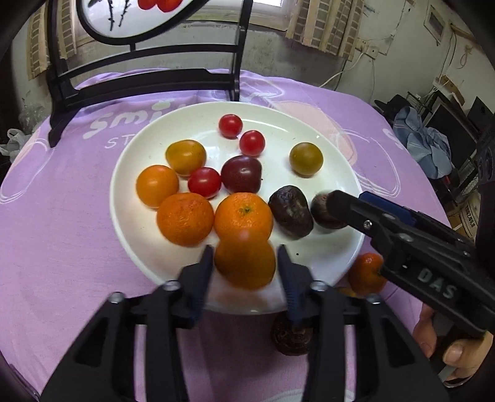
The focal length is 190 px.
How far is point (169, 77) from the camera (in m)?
0.245
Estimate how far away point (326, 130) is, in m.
0.277
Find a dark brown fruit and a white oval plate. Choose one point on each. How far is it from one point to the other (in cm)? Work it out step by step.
Dark brown fruit: at (287, 204), depth ≈ 14.6 cm
White oval plate: at (329, 253), depth ≈ 15.6 cm
Offset across the image ≈ 6.2 cm
Depth offset = 15.6 - 14.6 = 1.0 cm
Straight-line distance = √(offset across the image² + depth offset²) = √(6.2² + 1.0²) = 6.3 cm
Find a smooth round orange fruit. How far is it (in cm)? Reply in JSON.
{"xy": [157, 182], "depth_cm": 14.0}
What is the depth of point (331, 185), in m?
0.209
